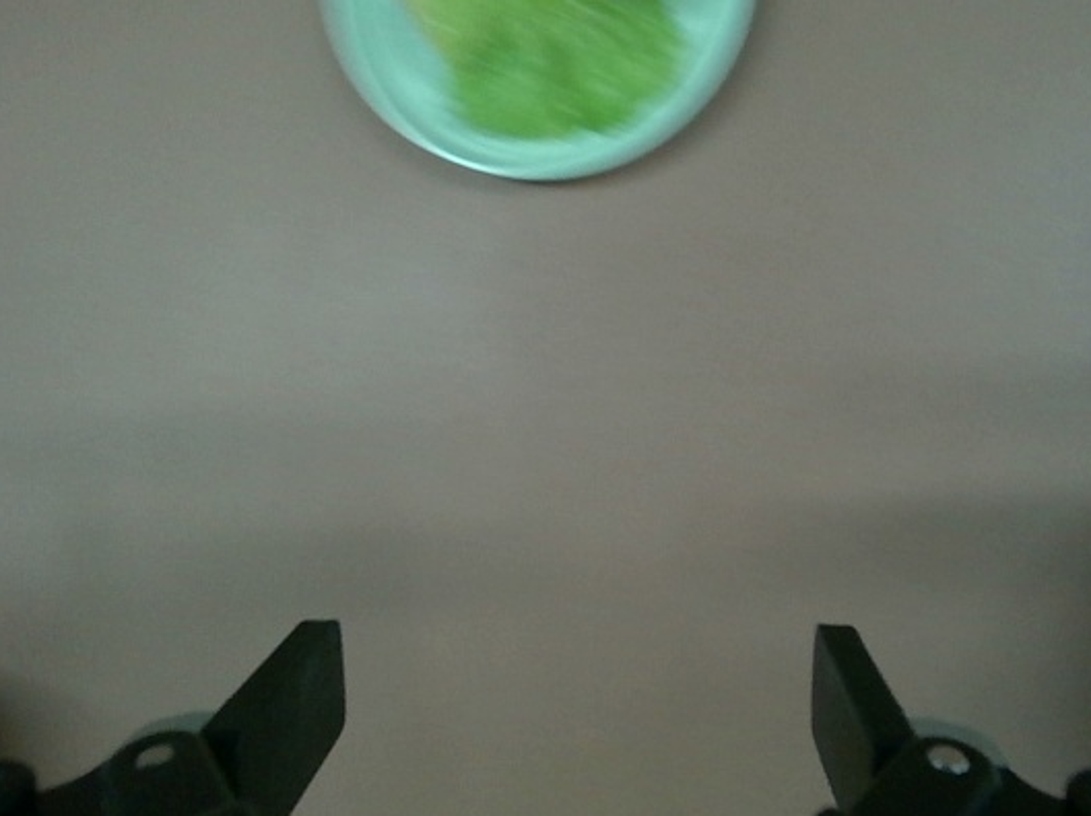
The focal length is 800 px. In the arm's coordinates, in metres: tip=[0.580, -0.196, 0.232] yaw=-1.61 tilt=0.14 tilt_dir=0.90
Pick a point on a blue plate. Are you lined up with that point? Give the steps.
Blue plate: pixel (394, 66)
Where the gripper would land: (660, 491)
Offset right in the image ≈ -0.121 m
Offset up in the image ≈ 0.208 m
Image right, in the arm's axes = (cos(yaw), sin(yaw)) = (cos(-1.61), sin(-1.61)) = (-0.039, -0.999)
Image up, in the arm's axes = (-sin(yaw), cos(yaw)) = (0.999, -0.039)
Move = offset right · image right + offset up · image up = -0.121 · (-0.039, -0.999) + 0.208 · (0.999, -0.039) = (0.213, 0.113) m
Goal = tip + move = (0.580, -0.196) + (0.213, 0.113) = (0.793, -0.083) m
Length of the move = √(0.213² + 0.113²) = 0.241 m
Lined up (within 0.02 m)? 0.241 ≥ 0.02, so no
